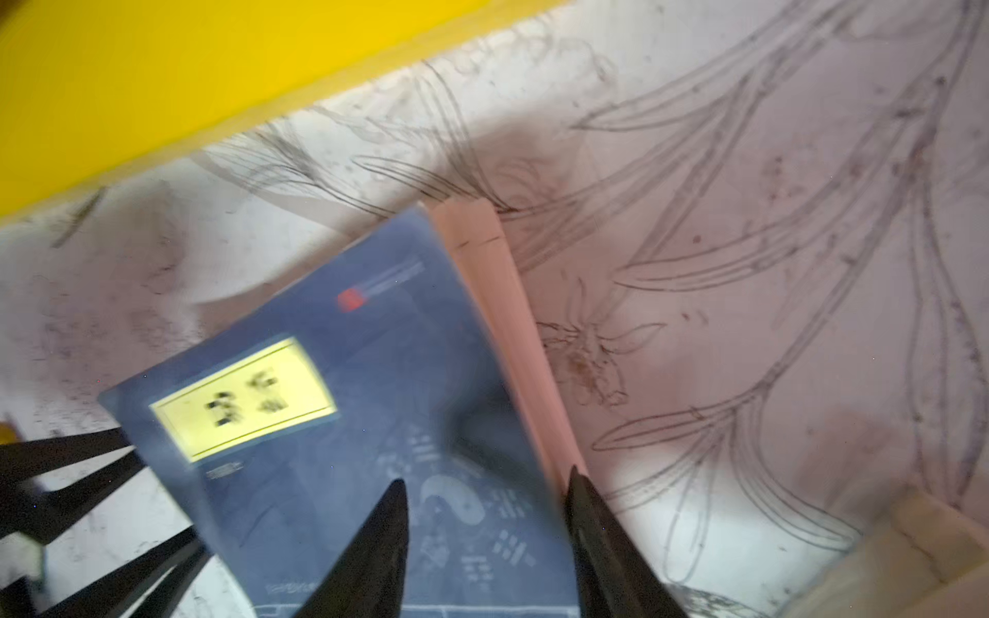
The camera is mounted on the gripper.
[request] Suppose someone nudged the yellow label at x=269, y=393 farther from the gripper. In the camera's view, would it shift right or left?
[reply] left
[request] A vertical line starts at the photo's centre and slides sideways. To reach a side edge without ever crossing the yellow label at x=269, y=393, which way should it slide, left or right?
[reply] right
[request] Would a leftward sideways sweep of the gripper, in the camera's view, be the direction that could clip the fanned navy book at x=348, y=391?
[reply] yes
